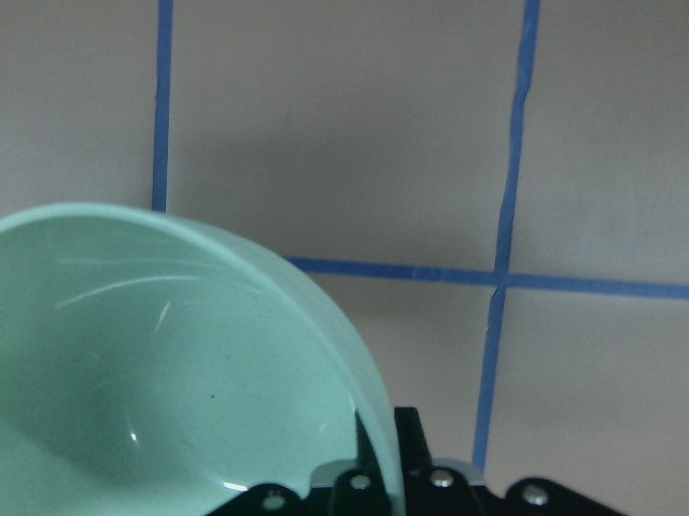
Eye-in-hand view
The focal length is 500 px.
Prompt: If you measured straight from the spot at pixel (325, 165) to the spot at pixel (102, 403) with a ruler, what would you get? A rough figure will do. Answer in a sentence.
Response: It's about 217 millimetres.

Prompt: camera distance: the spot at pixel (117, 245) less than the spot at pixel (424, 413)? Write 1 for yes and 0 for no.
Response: 1

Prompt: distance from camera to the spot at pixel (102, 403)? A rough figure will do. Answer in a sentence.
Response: The spot at pixel (102, 403) sits about 186 millimetres away.

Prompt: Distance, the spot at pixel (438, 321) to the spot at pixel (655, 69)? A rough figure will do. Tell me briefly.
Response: Around 224 millimetres, point to point.

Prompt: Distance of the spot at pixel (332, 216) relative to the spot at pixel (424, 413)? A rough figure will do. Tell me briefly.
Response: 157 millimetres or so.

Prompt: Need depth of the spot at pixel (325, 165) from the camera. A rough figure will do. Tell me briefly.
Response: Roughly 350 millimetres from the viewpoint.

